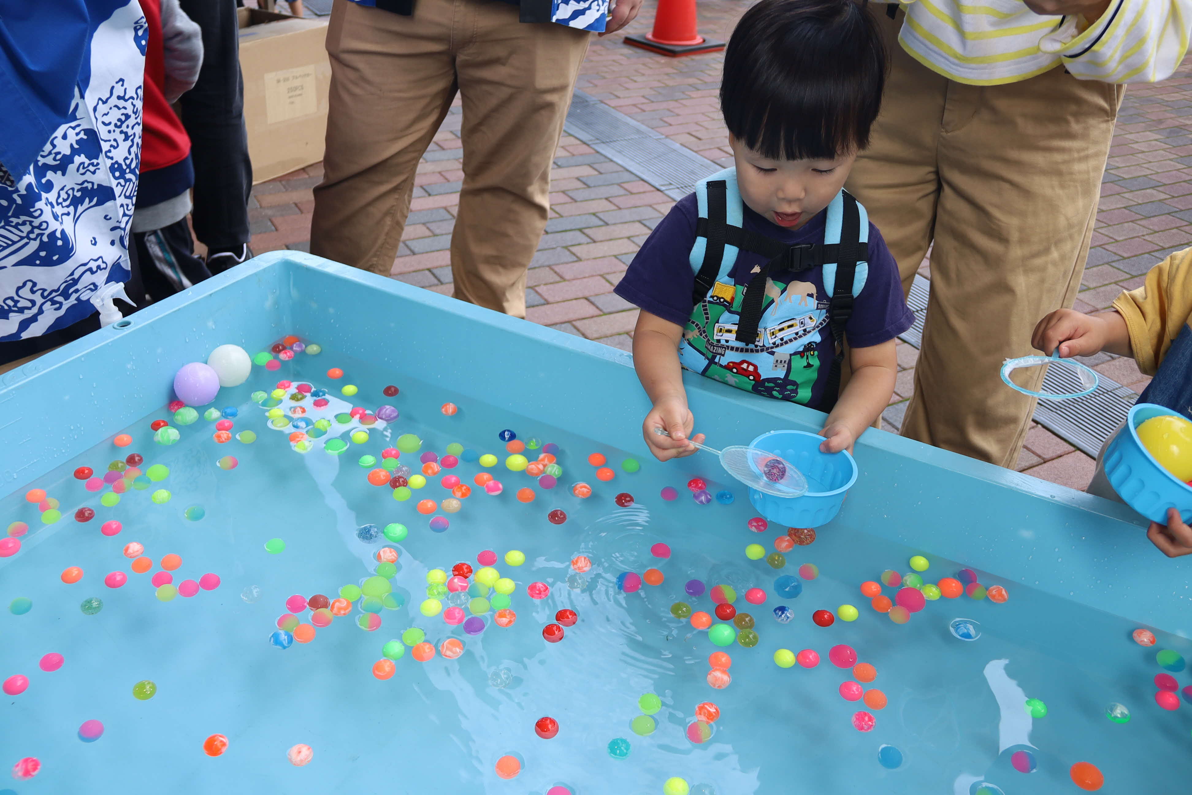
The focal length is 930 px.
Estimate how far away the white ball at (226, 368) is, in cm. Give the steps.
Opposite edges: (207, 364), (251, 364)
Actual size ≈ 8.5 cm
Apparent size = 251 − 207 = 44 px
Distance = focal length × actual size / apparent size = 930 × 8.5 / 44 = 179.7 cm
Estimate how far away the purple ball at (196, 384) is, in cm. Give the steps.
Opposite edges: (173, 384), (219, 384)
Actual size ≈ 8.6 cm
Apparent size = 219 − 173 = 46 px
Distance = focal length × actual size / apparent size = 930 × 8.6 / 46 = 173.9 cm
